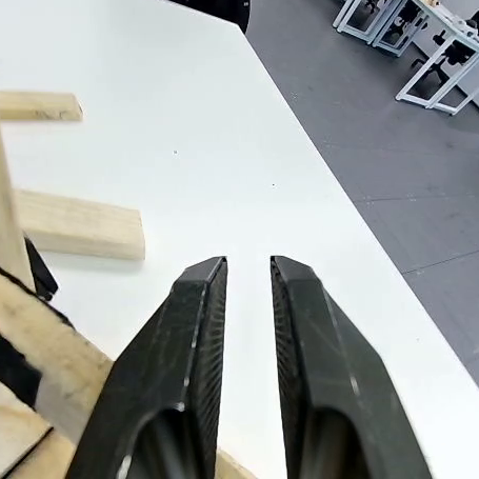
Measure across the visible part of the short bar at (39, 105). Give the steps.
Physical size ~ 2.6 cm
Edges: (39, 91), (39, 120)
Size in the image = 120 - 91 = 29 px
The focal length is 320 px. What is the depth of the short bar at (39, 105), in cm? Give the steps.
Distance from the camera = focal length * physical size / size in the image = 320 * 2.6 / 29 = 28.7 cm
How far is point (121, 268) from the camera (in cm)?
22.8
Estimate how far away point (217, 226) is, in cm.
28.6
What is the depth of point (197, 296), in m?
0.07
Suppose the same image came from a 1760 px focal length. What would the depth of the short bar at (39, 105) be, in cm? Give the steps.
Distance from the camera = focal length * physical size / size in the image = 1760 * 2.6 / 29 = 157.8 cm
